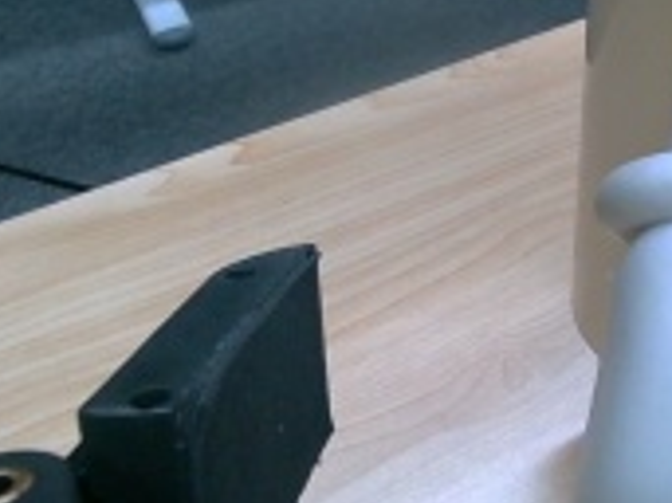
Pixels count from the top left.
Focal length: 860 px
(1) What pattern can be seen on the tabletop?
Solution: Light wood grain
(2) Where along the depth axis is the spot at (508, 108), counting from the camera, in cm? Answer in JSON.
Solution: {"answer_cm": 42.5}
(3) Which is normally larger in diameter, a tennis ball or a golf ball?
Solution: A tennis ball is normally larger in diameter than a golf ball.
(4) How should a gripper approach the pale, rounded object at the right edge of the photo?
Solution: Approach it slowly and close gently around its narrower part so that it doesn't get knocked over.
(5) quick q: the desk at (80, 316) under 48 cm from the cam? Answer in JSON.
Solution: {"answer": true}
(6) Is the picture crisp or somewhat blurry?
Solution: Somewhat blurry
